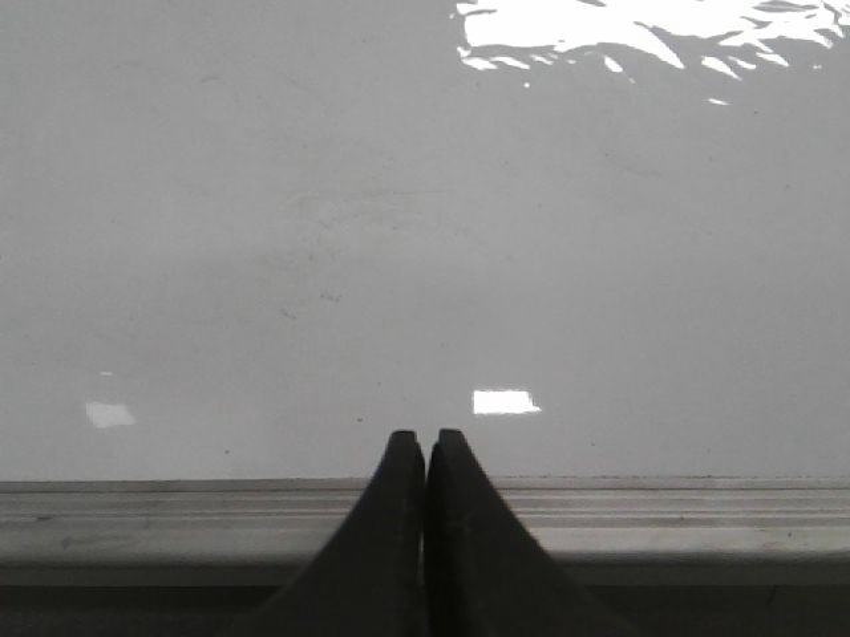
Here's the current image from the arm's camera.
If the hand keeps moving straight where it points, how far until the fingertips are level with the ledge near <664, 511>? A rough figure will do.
The ledge near <664, 511>: 4 cm.

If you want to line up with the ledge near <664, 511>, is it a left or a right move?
Right, I think.

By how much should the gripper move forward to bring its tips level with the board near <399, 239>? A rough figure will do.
Looks like 8 cm.

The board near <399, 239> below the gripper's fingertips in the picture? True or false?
False.

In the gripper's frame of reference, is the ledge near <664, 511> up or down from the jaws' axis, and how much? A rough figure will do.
You'd move 4 cm down.

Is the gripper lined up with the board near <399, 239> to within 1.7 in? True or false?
true

